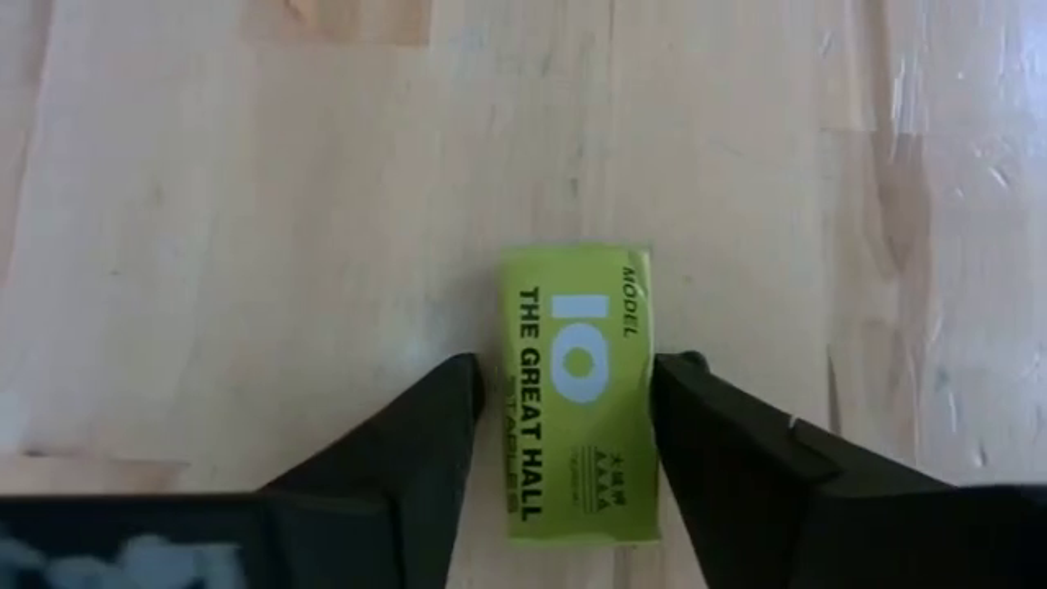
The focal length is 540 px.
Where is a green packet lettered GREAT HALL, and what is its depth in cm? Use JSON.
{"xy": [576, 287], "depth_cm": 9.3}
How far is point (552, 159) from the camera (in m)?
0.108
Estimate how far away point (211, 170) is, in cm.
10.9
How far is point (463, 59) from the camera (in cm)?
11.1
